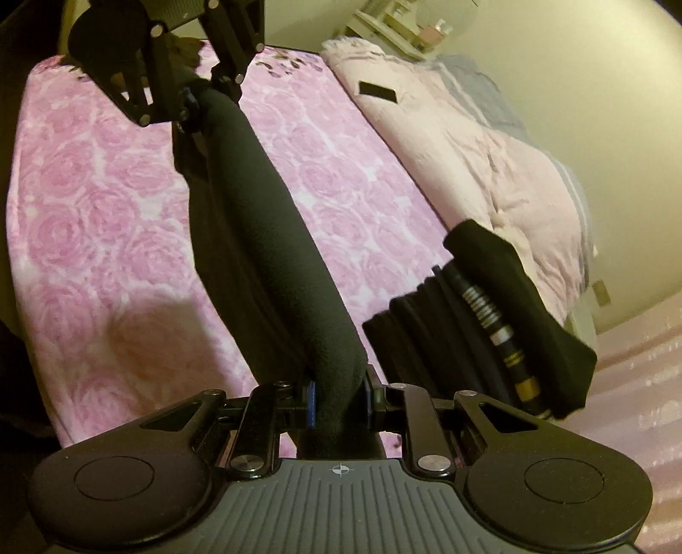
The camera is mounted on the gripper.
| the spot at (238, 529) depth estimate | 38 mm. |
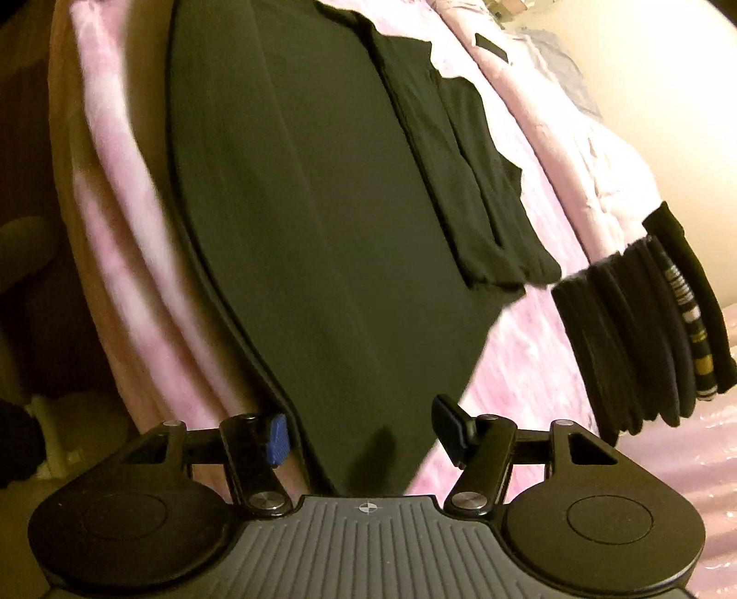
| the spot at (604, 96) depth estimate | 1230 mm. |
